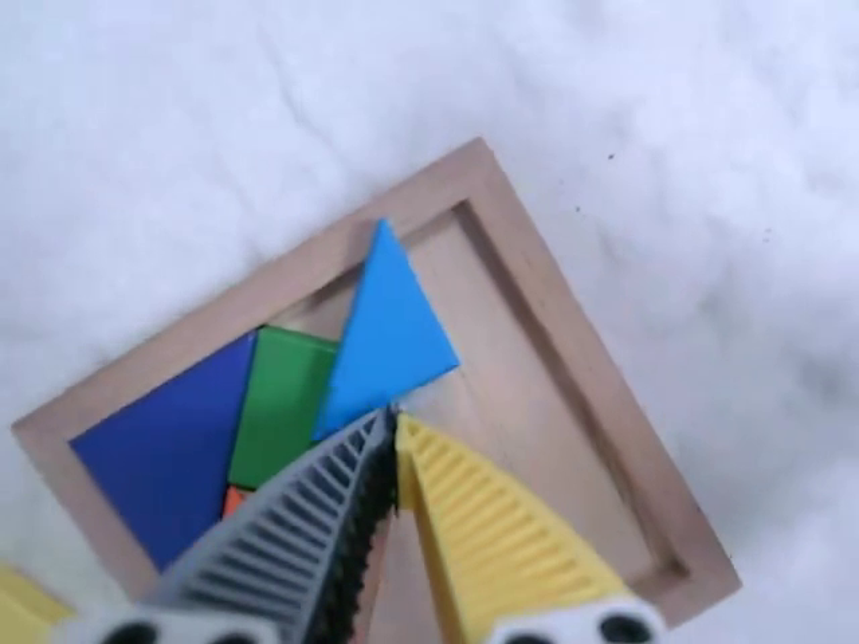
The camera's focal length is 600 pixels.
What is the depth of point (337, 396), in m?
0.13
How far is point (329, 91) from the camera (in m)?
0.14
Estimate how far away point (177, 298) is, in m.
0.14
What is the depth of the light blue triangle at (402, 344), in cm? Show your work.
Real span ≈ 2.6 cm
Edges: (343, 327), (458, 361)
Apparent span = sqrt((458 - 343)^2 + (361 - 327)^2) = 120 px
Distance from the camera = focal length * real span / apparent span = 600 * 2.6 / 120 = 13.0 cm
